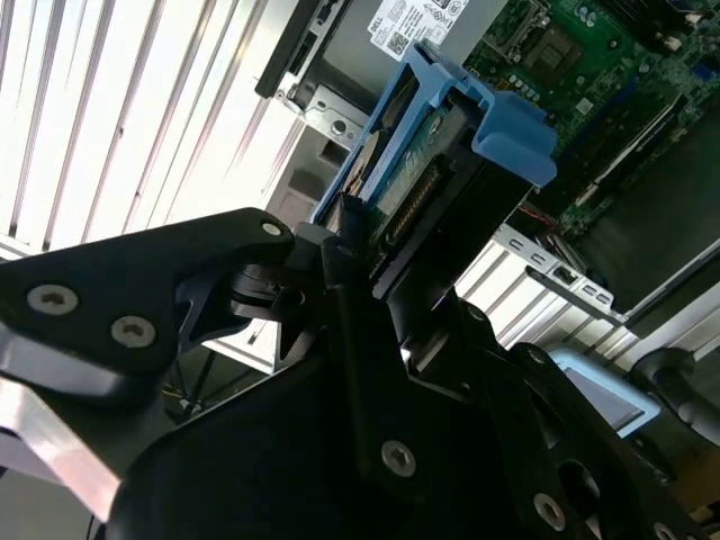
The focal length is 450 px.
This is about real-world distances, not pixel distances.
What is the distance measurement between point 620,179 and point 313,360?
476 mm

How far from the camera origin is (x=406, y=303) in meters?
0.13

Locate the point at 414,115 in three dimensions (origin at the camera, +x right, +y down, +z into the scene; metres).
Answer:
(0.018, -0.049, 0.143)

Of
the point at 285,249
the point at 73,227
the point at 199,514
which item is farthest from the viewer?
the point at 73,227

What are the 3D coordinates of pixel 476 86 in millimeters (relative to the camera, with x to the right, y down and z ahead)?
(32, -49, 120)

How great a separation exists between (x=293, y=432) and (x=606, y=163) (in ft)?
1.32

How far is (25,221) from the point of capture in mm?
530

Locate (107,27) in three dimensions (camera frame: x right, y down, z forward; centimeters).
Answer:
(-23.7, -22.7, 41.7)

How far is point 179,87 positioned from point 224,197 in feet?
0.40

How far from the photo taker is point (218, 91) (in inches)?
17.52

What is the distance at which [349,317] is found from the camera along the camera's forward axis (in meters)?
0.09

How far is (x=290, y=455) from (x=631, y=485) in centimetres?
6.7

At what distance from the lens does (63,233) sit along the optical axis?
0.54m

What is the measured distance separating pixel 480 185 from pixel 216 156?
426 mm

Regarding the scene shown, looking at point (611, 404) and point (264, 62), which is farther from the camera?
point (611, 404)

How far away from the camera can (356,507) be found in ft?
0.20

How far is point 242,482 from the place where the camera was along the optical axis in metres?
0.06

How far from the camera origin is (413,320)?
12.8 centimetres

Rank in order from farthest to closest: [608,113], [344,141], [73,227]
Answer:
[73,227] → [608,113] → [344,141]

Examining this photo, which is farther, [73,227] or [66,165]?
[73,227]

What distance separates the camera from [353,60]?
0.915 feet

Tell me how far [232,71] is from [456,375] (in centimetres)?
42.1

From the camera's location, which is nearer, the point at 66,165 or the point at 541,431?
the point at 541,431
